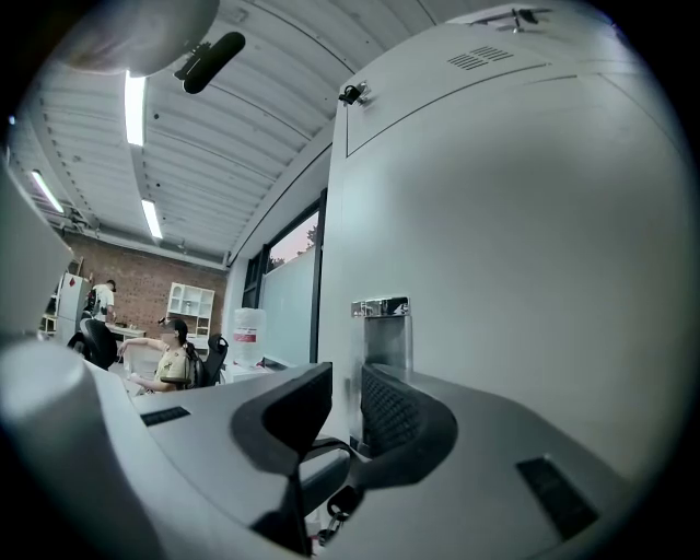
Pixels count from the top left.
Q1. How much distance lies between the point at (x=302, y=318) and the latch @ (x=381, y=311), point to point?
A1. approx. 60.4 inches

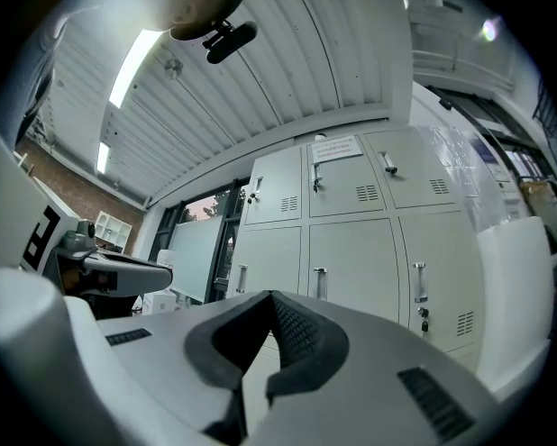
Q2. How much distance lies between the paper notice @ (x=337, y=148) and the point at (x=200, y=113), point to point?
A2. approx. 69.5 inches

